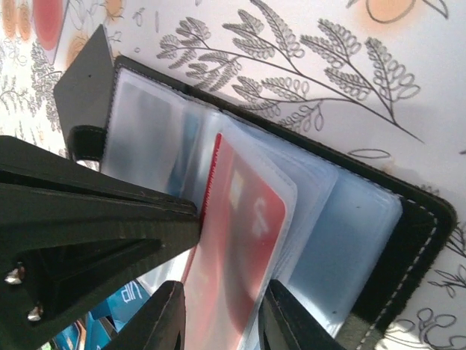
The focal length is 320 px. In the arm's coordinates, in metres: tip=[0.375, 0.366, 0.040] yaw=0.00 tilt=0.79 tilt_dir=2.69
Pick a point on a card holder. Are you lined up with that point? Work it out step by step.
Card holder: pixel (423, 227)
Spot straight below the gripper: (258, 280)
Gap right in the image ≈ 0.044 m
Gap up in the image ≈ 0.023 m
Image right, in the arm's axes = (cos(yaw), sin(yaw)) = (cos(0.00), sin(0.00)) = (1.000, 0.000)
Image up, in the arm's axes = (-sin(yaw), cos(yaw)) = (0.000, 1.000)
Move = gap right × image right + gap up × image up = 0.044 × (1.000, 0.000) + 0.023 × (0.000, 1.000) = (0.044, 0.023) m
Goal = tip + move = (0.375, 0.366) + (0.044, 0.023) = (0.419, 0.389) m
Length of the move = √(0.044² + 0.023²) = 0.050 m
Lined up (within 0.02 m)? 0.050 ≥ 0.02, so no
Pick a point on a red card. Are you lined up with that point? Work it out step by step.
Red card: pixel (243, 215)
Spot straight below the gripper: (258, 280)
Gap right in the image ≈ -0.008 m
Gap up in the image ≈ 0.020 m
Image right, in the arm's axes = (cos(yaw), sin(yaw)) = (cos(0.00), sin(0.00)) = (1.000, 0.000)
Image up, in the arm's axes = (-sin(yaw), cos(yaw)) = (0.000, 1.000)
Move = gap right × image right + gap up × image up = -0.008 × (1.000, 0.000) + 0.020 × (0.000, 1.000) = (-0.008, 0.020) m
Goal = tip + move = (0.375, 0.366) + (-0.008, 0.020) = (0.367, 0.386) m
Length of the move = √((-0.008)² + 0.020²) = 0.022 m
Lined up (within 0.02 m)? 0.022 ≥ 0.02, so no
